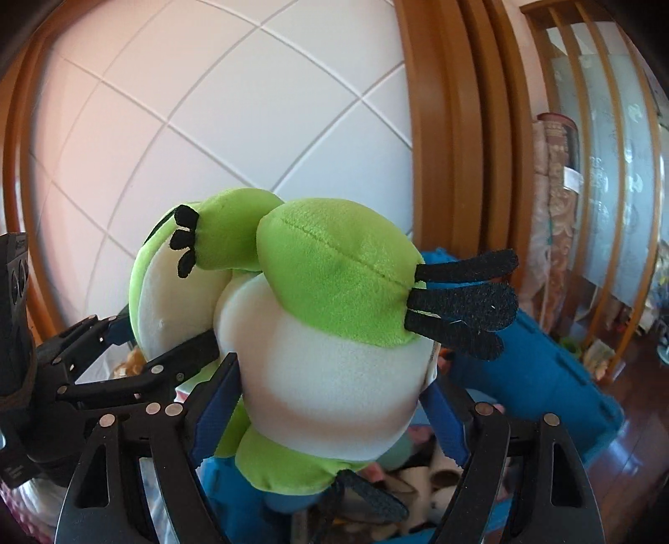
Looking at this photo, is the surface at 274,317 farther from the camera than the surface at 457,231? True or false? false
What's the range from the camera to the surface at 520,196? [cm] roughly 65.5 cm
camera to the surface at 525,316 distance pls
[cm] roughly 29.2 cm
